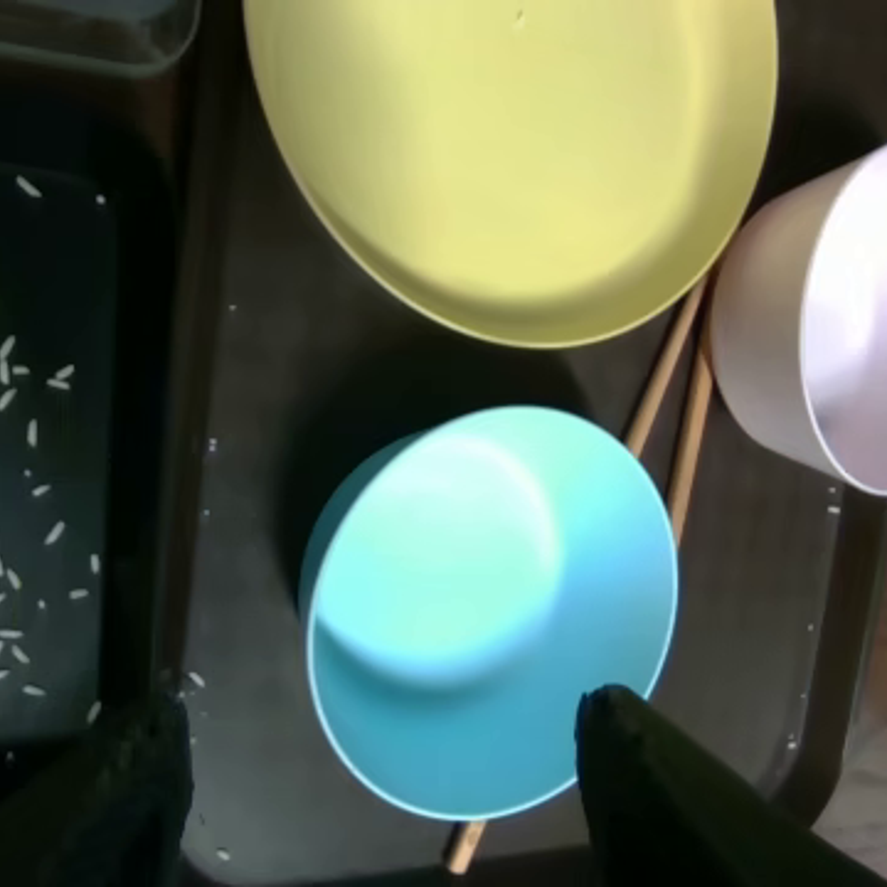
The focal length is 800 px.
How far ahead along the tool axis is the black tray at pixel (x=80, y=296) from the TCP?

about 14.1 centimetres

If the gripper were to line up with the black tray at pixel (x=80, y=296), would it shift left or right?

left

